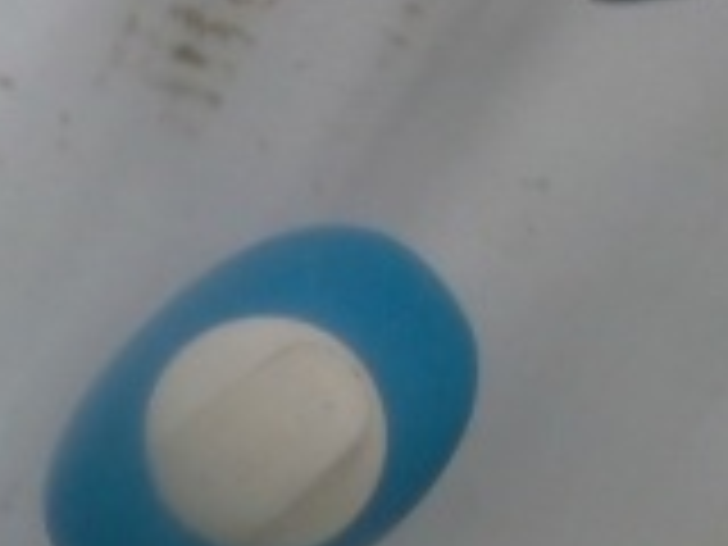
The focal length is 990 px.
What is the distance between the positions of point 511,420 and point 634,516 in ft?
0.165

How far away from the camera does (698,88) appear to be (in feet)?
1.072

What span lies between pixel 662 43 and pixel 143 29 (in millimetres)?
165

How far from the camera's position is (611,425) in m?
0.321

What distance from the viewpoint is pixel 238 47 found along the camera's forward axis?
1.062 ft

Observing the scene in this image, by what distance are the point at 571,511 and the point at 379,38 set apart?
0.164 metres

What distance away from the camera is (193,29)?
32.3 cm

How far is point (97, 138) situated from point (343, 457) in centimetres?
22.3

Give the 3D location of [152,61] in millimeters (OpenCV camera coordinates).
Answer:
(-69, -68, 323)

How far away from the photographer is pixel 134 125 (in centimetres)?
32.1

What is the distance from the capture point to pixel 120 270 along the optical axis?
12.54 inches

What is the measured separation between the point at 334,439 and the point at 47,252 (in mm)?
220

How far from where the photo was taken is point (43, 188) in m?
0.320

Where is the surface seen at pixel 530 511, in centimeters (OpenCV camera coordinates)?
(5.3, 7.8, 31.9)

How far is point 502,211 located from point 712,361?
82 millimetres

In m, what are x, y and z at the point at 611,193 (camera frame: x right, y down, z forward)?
(0.078, -0.024, 0.325)

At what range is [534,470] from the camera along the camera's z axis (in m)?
0.319

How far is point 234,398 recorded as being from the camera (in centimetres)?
12.5
